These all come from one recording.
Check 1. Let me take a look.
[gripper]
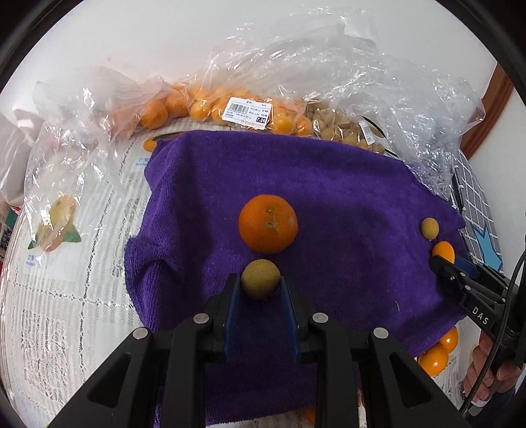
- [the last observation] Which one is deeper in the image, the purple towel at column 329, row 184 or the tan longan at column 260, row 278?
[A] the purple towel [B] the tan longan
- [A]
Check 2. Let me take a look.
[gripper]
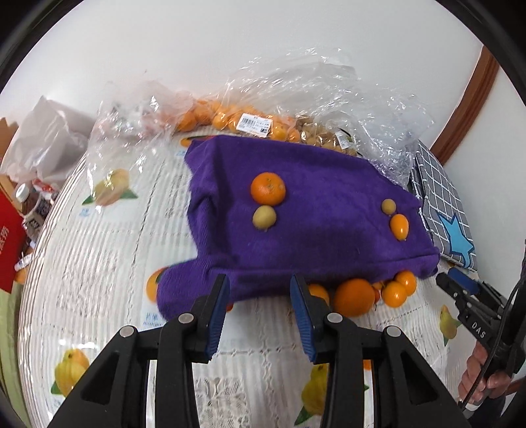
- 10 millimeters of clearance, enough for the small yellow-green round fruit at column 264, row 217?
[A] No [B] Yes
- [A]
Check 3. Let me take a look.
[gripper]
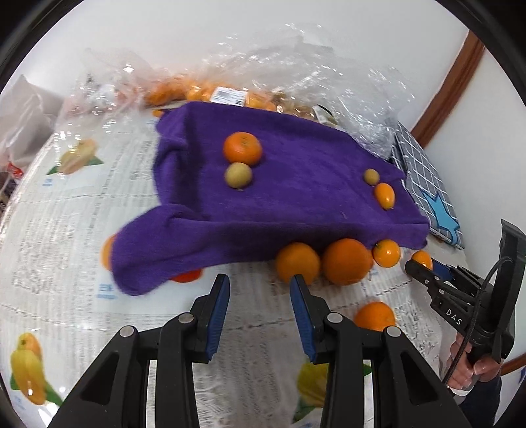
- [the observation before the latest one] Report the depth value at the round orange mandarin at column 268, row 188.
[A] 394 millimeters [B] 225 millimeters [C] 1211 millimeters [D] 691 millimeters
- [B]
